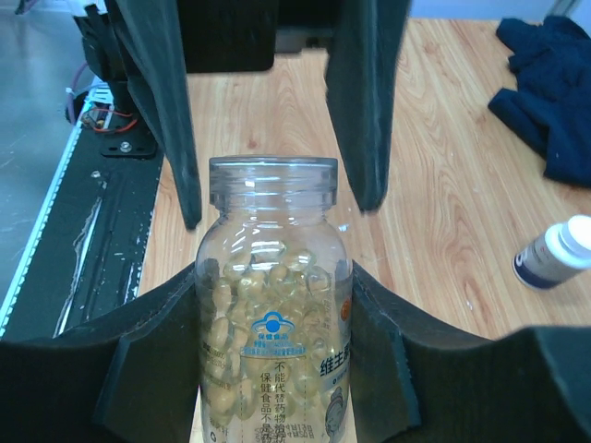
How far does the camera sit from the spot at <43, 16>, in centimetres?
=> 62.5cm
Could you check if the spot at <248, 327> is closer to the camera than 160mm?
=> yep
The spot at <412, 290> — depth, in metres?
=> 0.389m
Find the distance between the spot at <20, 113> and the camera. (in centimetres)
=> 49.4cm
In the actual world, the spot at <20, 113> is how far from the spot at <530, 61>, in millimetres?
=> 778mm
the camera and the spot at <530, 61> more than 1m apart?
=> nope
